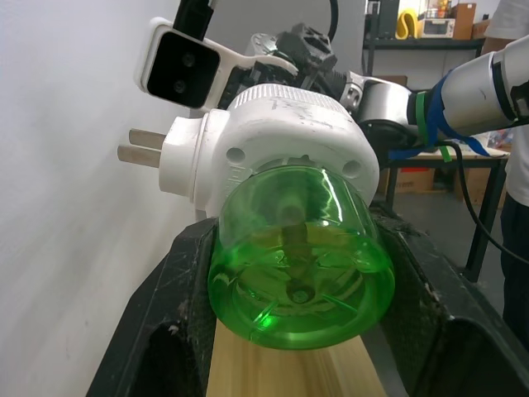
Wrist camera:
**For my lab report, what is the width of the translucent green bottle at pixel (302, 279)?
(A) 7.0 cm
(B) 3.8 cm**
(B)

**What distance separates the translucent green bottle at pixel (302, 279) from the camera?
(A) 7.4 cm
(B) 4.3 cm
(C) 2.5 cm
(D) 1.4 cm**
(A)

